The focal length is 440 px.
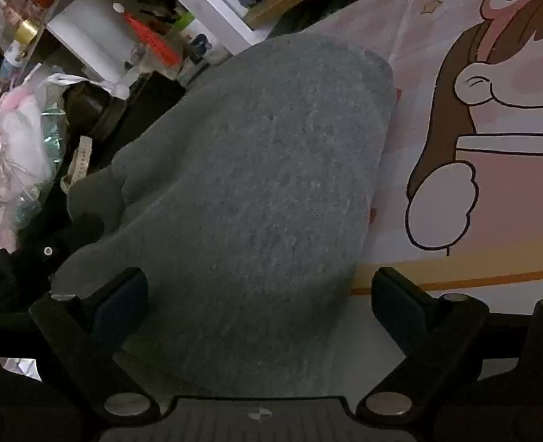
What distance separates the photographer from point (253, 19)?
0.523 m

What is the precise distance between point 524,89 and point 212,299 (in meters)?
0.163

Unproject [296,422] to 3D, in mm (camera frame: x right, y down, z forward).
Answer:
(4, 28, 57)

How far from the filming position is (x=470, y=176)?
0.562 feet

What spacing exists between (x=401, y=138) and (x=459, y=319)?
156 mm

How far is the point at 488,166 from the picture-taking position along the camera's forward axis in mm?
167

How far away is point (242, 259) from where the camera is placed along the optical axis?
14.0cm

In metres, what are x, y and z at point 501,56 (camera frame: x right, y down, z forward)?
(0.122, -0.082, 0.199)

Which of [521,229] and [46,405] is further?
[521,229]

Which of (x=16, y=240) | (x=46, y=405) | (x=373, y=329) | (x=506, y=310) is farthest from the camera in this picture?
(x=16, y=240)

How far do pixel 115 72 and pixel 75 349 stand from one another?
35.34 inches

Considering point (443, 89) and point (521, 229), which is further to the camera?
point (443, 89)

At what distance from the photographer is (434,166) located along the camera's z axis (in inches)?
7.52

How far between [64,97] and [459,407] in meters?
0.727

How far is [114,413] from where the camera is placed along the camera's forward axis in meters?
0.056

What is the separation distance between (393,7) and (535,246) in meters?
0.283

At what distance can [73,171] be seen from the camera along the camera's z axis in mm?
656

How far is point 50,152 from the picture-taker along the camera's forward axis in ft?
2.008

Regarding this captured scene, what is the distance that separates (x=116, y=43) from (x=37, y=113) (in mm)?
291

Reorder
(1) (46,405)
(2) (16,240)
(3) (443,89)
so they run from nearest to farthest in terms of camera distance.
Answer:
(1) (46,405), (3) (443,89), (2) (16,240)

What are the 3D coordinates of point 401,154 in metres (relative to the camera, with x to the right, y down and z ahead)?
(0.065, -0.032, 0.215)

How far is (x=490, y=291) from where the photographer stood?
0.134 metres
